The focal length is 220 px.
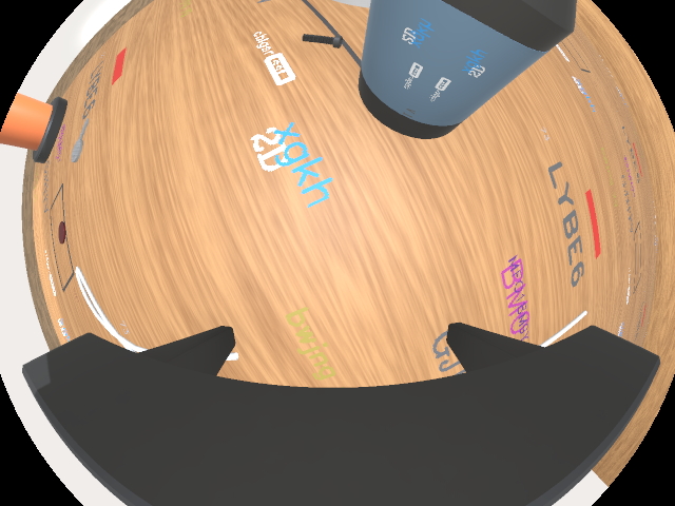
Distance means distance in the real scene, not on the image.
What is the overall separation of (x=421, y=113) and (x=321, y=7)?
0.114 metres

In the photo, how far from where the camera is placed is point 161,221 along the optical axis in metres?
0.091

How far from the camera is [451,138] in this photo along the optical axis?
0.089 m

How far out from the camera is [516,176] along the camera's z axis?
0.090 meters

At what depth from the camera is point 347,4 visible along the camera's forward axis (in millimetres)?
79

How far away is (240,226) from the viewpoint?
91 mm

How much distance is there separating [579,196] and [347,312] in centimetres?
18.8

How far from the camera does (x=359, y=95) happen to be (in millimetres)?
87

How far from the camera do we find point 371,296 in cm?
9.4

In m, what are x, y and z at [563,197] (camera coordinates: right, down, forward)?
(0.152, -0.037, 0.091)

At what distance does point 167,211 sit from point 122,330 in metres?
0.096

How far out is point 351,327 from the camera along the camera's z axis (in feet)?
0.313

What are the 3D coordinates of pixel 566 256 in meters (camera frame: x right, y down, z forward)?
(0.157, 0.003, 0.094)

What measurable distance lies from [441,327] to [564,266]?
0.107 meters
